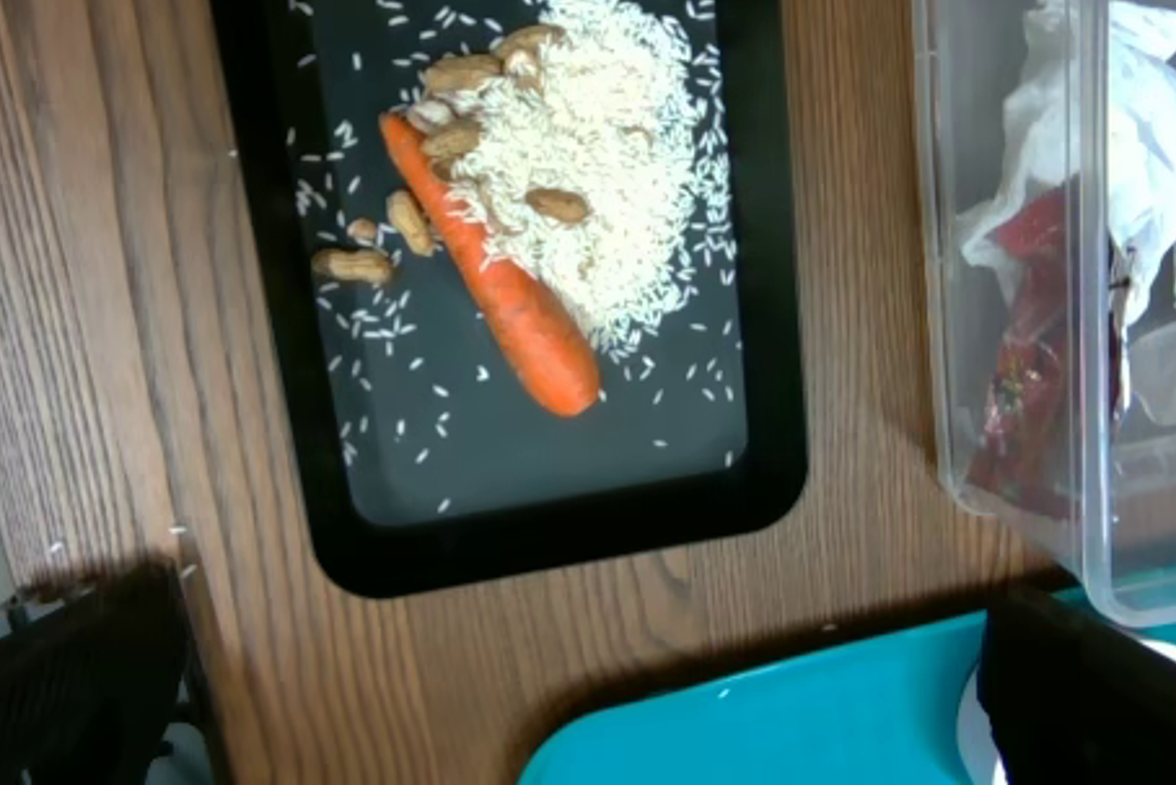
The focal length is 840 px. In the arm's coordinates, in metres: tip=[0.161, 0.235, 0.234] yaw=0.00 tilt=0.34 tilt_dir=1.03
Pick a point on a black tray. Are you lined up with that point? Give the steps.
Black tray: at (540, 490)
Going straight down, the gripper lands at: (473, 308)
Error right in the picture ≈ 0.027 m
Error up in the picture ≈ -0.076 m
Picture right, in the arm's axes = (cos(yaw), sin(yaw)) = (cos(0.00), sin(0.00)) = (1.000, 0.000)
Picture up, in the arm's axes = (-sin(yaw), cos(yaw)) = (0.000, 1.000)
Move = error right * picture right + error up * picture up = 0.027 * (1.000, 0.000) + (-0.076) * (0.000, 1.000) = (0.027, -0.076) m
New position = tip + move = (0.161, 0.235) + (0.027, -0.076) = (0.188, 0.159) m
Distance to move = sqrt(0.027^2 + (-0.076)^2) = 0.081 m
Lined up (within 0.02 m)? 0.081 >= 0.02, so no
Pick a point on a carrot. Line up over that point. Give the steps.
Carrot: at (545, 348)
Going straight down, the gripper lands at: (473, 308)
Error right in the picture ≈ 0.026 m
Error up in the picture ≈ -0.012 m
Picture right, in the arm's axes = (cos(yaw), sin(yaw)) = (cos(0.00), sin(0.00)) = (1.000, 0.000)
Picture up, in the arm's axes = (-sin(yaw), cos(yaw)) = (0.000, 1.000)
Move = error right * picture right + error up * picture up = 0.026 * (1.000, 0.000) + (-0.012) * (0.000, 1.000) = (0.026, -0.012) m
New position = tip + move = (0.161, 0.235) + (0.026, -0.012) = (0.187, 0.223) m
Distance to move = sqrt(0.026^2 + (-0.012)^2) = 0.029 m
Lined up before the move (within 0.02 m)? 0.029 >= 0.02, so no
